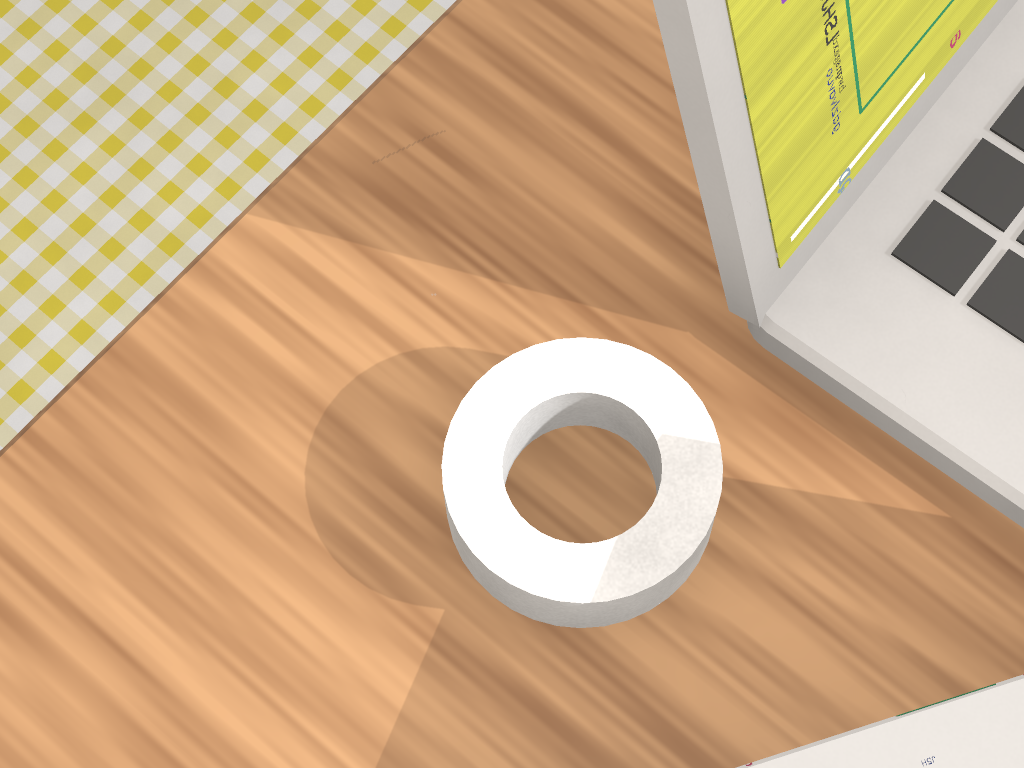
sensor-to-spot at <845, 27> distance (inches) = 15
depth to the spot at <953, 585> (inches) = 16
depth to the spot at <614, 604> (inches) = 15
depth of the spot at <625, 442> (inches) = 16
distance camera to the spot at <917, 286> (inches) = 16
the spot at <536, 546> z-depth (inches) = 15
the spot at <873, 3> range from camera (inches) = 15
